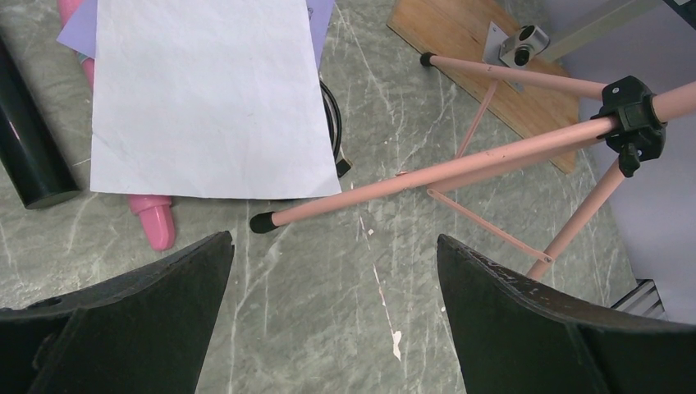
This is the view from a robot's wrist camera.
If the camera pans steadily, which direction, left or right, keeps the white page in view the longest? -> Left.
Suppose you trimmed away the right half of the picture. Would most of the pink microphone remain? -> Yes.
If this photo were rotated a quarter turn anticlockwise, which part would the white page end up in, bottom or top? -> Bottom.
